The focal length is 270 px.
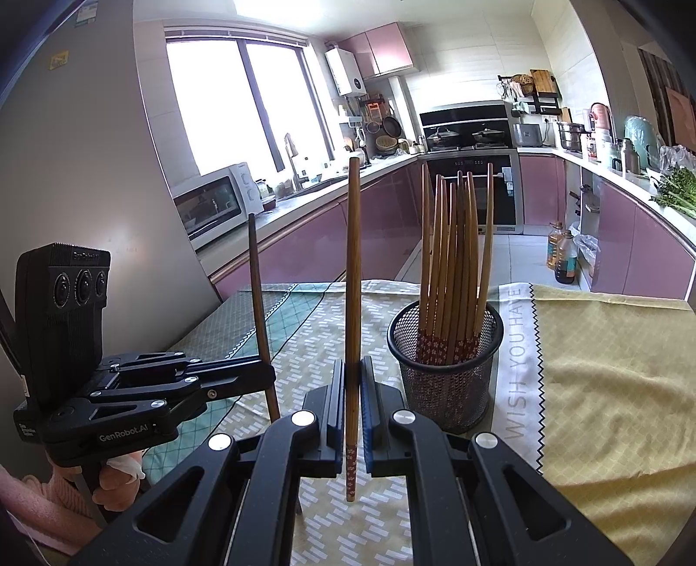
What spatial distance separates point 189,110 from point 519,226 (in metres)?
2.615

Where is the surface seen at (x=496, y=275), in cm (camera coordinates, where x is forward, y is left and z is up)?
(161.0, -99.4, 17.4)

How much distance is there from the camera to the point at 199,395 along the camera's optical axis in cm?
11.5

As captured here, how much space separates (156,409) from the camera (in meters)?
0.086

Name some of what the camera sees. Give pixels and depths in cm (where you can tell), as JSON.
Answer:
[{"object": "mesh holder", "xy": [444, 375]}, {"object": "lighter chopstick", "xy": [353, 282], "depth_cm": 10.6}]

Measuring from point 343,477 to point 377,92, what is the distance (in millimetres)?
3128

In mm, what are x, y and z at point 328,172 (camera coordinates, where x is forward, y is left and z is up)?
(1878, 163, 990)

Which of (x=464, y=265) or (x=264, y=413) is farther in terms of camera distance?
(x=264, y=413)

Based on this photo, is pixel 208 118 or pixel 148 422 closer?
pixel 148 422

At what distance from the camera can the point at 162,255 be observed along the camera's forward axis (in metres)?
0.472

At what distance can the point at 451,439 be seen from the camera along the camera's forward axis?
2.82 inches

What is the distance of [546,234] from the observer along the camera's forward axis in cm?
183.0

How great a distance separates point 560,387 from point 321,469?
253 millimetres

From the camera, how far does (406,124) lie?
231.3 centimetres

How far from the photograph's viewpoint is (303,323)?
42.4 centimetres

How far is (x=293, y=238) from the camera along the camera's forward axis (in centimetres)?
93.5

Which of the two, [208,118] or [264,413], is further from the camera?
[208,118]

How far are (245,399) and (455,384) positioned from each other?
25.9 cm
